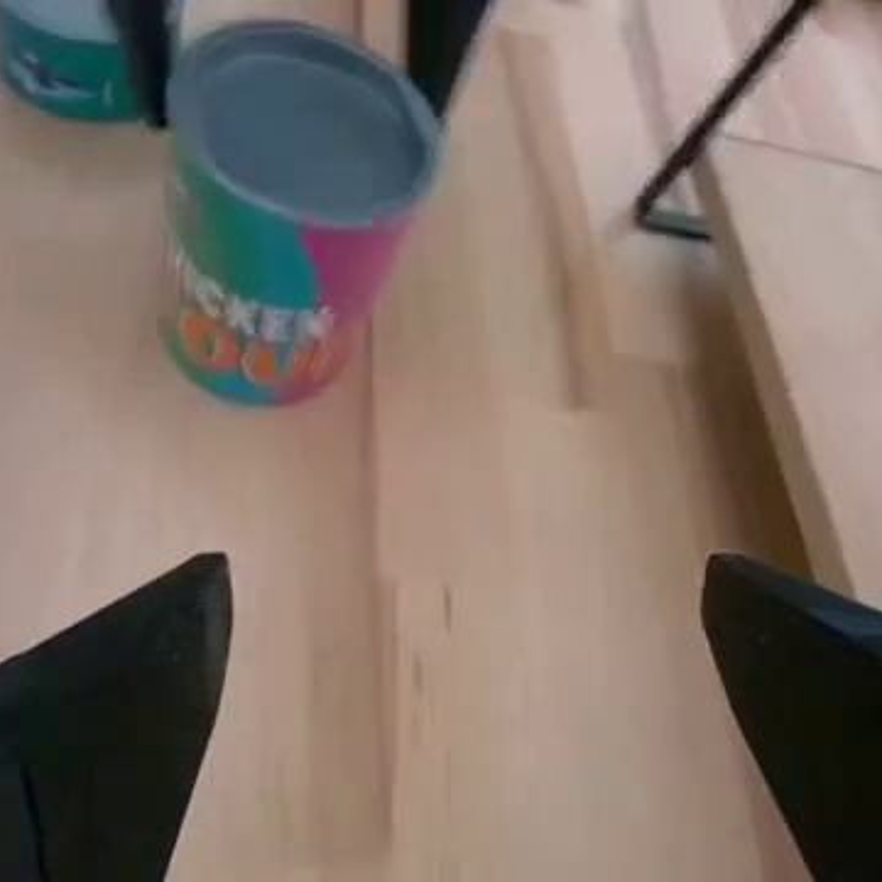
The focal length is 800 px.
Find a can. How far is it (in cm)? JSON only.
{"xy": [300, 121], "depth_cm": 19.2}
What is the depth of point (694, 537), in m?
0.270
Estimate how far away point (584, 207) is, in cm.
32.7
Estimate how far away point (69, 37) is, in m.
0.244
